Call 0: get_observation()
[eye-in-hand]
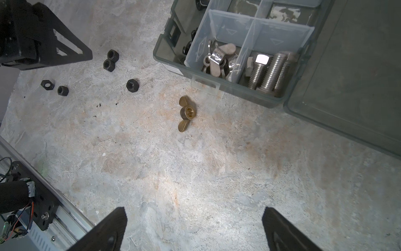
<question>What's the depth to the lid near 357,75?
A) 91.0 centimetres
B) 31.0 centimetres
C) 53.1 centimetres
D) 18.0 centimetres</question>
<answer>D</answer>
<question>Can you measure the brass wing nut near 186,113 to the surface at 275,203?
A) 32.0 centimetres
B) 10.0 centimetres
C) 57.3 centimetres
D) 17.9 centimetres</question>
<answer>D</answer>
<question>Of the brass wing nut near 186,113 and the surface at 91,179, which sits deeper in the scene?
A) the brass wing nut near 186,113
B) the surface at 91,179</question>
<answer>B</answer>
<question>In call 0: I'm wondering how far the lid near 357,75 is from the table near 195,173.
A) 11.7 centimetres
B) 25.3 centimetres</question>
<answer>B</answer>
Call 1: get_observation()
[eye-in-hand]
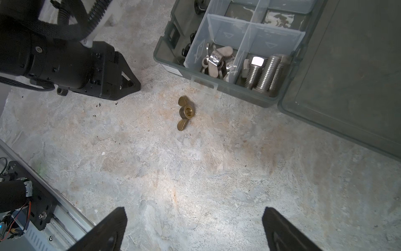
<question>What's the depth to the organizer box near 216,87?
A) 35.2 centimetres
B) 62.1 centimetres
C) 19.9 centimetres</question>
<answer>C</answer>
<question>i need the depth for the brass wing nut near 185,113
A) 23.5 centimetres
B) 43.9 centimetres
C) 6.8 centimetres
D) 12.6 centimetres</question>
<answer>A</answer>
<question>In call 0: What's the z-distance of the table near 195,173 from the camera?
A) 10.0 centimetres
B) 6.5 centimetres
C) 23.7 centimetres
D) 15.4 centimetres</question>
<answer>C</answer>
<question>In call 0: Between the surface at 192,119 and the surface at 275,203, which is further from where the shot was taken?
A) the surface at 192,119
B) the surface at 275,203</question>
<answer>A</answer>
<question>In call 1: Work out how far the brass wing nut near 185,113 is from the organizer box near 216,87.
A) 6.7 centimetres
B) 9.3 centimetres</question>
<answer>A</answer>
